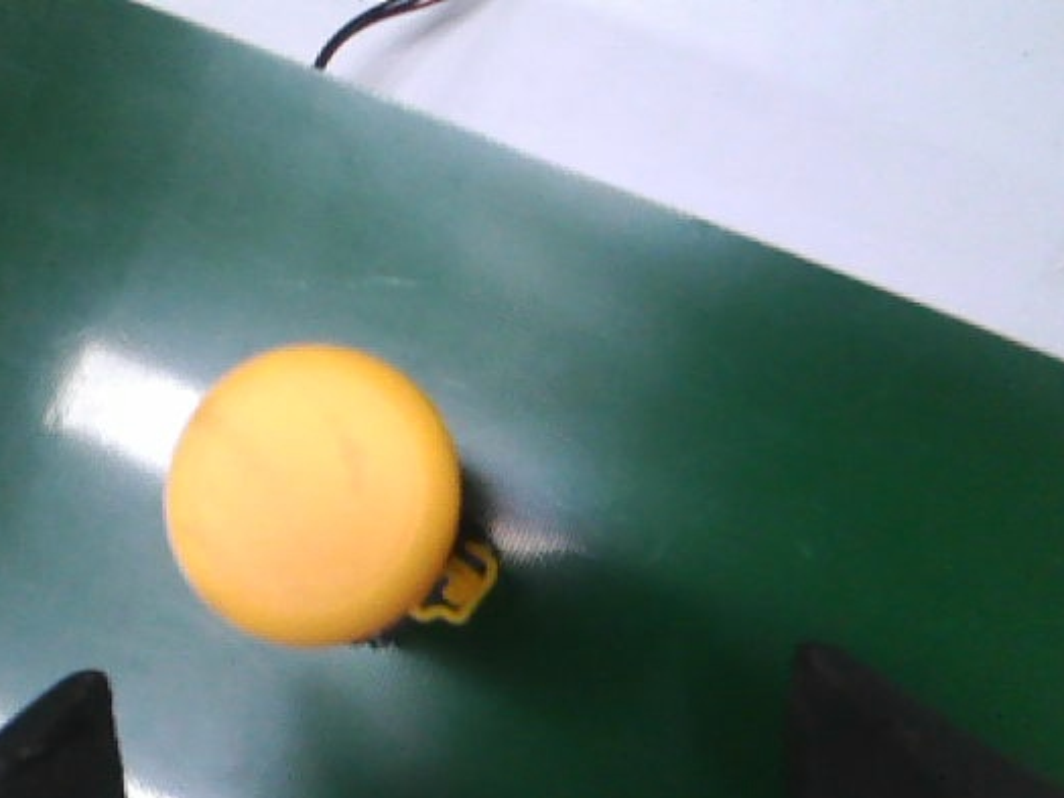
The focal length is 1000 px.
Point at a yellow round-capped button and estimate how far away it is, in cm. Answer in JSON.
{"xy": [315, 482], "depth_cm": 12.4}
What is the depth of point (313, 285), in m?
0.21
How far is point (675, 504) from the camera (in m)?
0.20
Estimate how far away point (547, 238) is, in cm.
20.4
